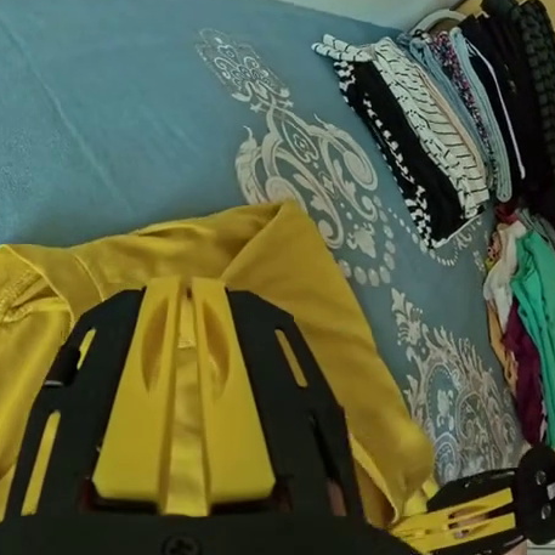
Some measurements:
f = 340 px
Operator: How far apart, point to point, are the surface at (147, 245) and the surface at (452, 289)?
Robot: Around 64.4 cm.
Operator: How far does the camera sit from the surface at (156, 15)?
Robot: It's about 44.1 cm away.
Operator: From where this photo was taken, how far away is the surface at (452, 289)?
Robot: Roughly 70.6 cm from the viewpoint.
